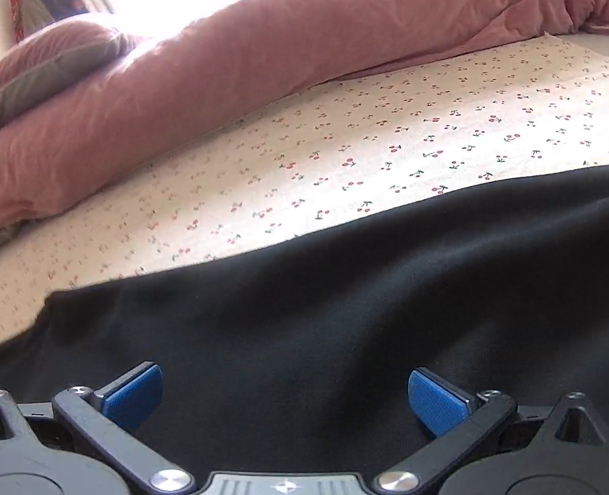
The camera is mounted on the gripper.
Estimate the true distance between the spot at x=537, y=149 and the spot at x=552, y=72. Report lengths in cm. about 22.1 centimetres
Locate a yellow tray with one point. not in this picture
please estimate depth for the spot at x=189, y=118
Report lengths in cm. about 49.5 centimetres
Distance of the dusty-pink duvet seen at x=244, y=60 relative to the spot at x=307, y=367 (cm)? about 43.3 centimetres
